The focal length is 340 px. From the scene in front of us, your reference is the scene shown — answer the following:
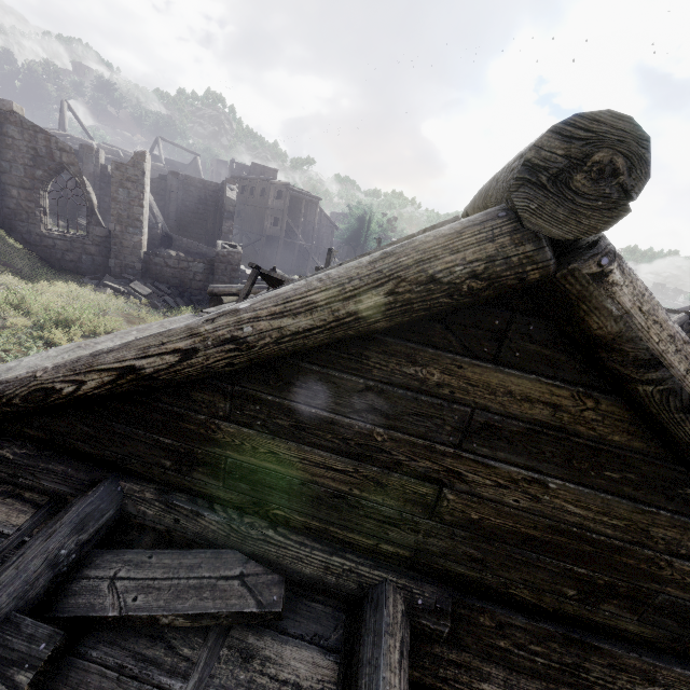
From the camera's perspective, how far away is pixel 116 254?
54.9 feet

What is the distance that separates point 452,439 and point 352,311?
103cm

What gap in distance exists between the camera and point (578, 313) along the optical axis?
158 centimetres

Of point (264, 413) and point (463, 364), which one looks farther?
point (264, 413)

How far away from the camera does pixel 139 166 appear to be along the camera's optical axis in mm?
15844

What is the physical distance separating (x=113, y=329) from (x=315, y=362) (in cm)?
1338

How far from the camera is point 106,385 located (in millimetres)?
2309

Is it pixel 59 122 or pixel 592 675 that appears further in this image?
pixel 59 122

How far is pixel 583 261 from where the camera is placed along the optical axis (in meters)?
1.47

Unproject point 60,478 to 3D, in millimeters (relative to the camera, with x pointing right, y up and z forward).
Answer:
(-2240, -1050, 2721)

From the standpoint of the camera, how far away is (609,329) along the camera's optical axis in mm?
1566

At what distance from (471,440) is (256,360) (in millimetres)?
1378

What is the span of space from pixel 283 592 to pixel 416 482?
108cm

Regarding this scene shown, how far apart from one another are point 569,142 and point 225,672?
3.15m

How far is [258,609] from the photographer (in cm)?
207

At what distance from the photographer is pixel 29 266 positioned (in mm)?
14227

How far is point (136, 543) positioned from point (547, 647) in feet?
9.90

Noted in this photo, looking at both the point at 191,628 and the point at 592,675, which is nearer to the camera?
the point at 191,628

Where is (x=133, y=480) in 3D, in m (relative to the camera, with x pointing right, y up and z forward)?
(-1.68, -1.08, 2.74)

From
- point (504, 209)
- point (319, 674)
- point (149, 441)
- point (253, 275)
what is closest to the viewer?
point (504, 209)

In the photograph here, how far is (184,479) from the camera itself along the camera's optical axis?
2.66m

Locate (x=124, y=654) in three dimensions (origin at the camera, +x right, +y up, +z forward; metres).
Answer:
(-1.27, -1.79, 1.99)

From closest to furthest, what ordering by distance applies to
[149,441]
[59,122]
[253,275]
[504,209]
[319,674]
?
1. [504,209]
2. [319,674]
3. [149,441]
4. [253,275]
5. [59,122]
